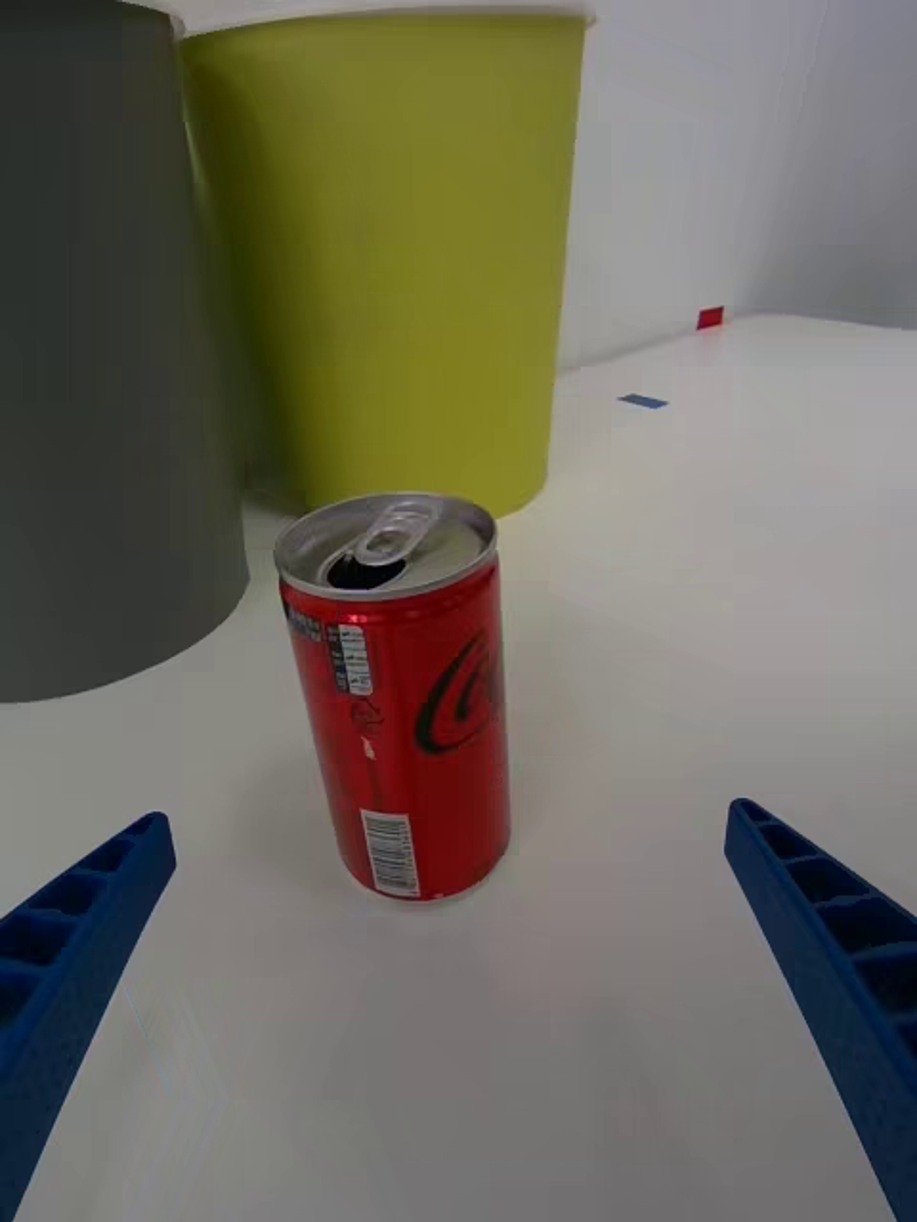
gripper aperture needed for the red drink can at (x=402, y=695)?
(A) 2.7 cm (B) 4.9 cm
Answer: B
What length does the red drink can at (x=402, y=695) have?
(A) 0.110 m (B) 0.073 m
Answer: A
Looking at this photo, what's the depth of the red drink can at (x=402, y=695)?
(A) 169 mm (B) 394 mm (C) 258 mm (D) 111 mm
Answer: A
